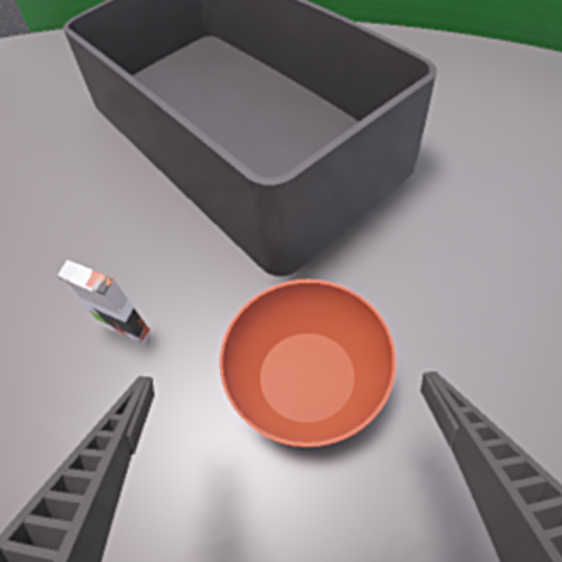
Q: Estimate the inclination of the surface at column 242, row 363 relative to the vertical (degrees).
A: 32°
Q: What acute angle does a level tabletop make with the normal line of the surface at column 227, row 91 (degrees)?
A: 90°
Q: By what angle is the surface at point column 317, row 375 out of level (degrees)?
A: 0°
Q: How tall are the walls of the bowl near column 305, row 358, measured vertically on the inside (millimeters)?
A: 32 mm
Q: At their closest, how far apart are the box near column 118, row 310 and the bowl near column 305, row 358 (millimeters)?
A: 54 mm
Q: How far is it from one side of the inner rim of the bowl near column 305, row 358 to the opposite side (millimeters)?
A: 84 mm
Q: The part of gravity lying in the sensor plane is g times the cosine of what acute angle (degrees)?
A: 61°
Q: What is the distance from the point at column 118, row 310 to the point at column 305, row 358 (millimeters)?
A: 105 mm
